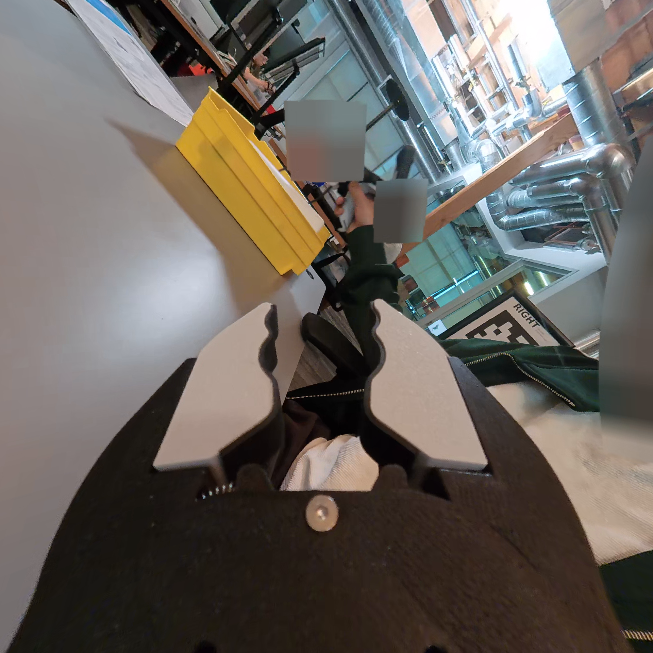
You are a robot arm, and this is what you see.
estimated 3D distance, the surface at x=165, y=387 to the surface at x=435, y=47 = 5.38 m.
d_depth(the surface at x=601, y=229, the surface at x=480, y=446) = 2.18 m.
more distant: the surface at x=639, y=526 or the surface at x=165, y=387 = The surface at x=639, y=526.
